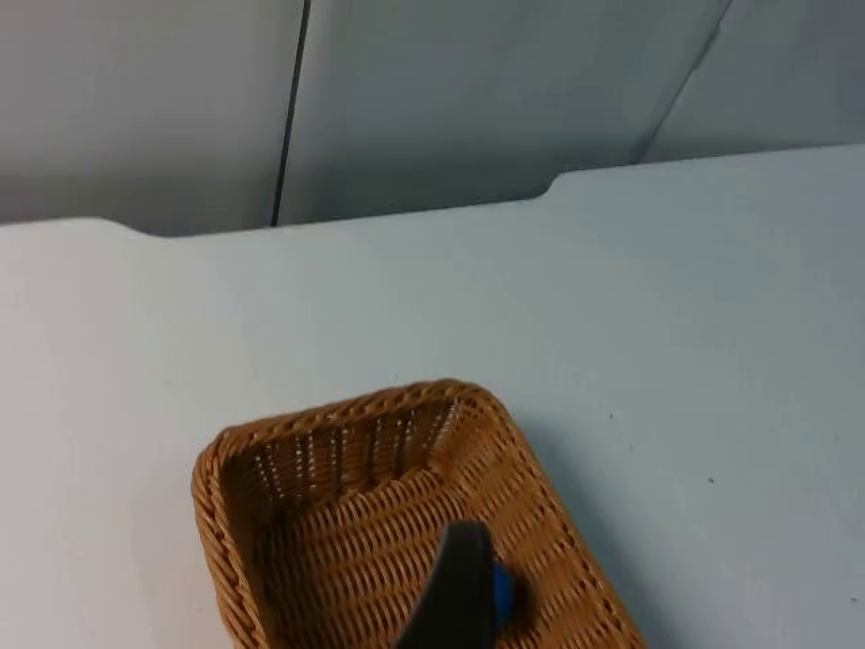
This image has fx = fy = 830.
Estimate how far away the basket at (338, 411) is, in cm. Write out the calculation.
True span ≈ 20.5 cm
Edges: (195, 514), (566, 514)
Span in the image = 566 - 195 = 371 px
Depth = focal length * true span / span in the image = 830 * 20.5 / 371 = 45.9 cm
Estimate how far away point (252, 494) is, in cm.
47.2
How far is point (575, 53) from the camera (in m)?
0.71
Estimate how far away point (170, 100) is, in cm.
59.9
